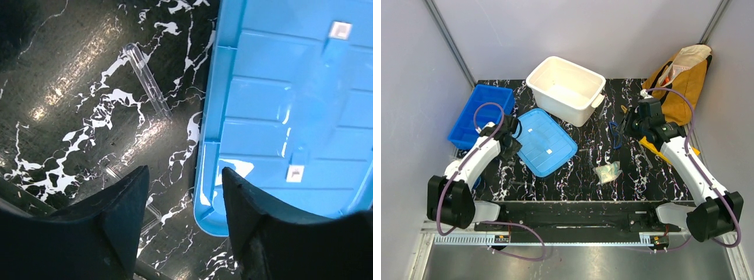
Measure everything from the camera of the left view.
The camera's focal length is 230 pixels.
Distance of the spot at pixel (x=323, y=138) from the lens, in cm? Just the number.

25.9

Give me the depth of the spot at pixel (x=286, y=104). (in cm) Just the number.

23.7

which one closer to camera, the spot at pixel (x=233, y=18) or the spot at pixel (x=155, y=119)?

spot at pixel (x=233, y=18)

